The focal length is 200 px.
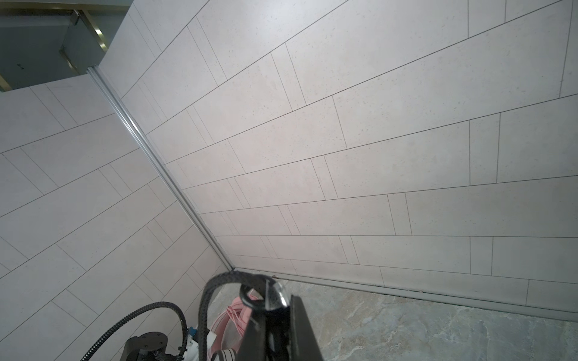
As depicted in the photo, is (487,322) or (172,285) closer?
(487,322)

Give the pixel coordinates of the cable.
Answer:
(212, 287)

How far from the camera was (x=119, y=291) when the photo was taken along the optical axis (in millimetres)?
717

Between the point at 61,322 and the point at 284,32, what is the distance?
3.112ft

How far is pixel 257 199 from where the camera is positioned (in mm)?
725

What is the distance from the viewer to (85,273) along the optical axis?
65.5cm

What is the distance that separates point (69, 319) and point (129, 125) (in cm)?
62.6

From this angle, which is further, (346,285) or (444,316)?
(346,285)

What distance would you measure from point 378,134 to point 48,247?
94.6cm

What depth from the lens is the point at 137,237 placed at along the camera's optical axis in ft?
2.56

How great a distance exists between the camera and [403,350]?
0.51 metres

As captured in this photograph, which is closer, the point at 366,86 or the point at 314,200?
the point at 366,86

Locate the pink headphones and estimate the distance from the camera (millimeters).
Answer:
(238, 315), 699 millimeters

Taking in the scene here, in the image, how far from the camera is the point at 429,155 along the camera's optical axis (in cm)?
41.3

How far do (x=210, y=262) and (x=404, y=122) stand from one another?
3.141 feet

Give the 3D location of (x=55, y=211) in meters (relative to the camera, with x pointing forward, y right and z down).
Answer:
(0.617, -0.678, 0.044)

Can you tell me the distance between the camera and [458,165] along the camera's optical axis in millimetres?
400

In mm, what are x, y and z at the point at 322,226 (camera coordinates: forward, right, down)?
(656, 143, 98)

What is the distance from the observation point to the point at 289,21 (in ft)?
1.28
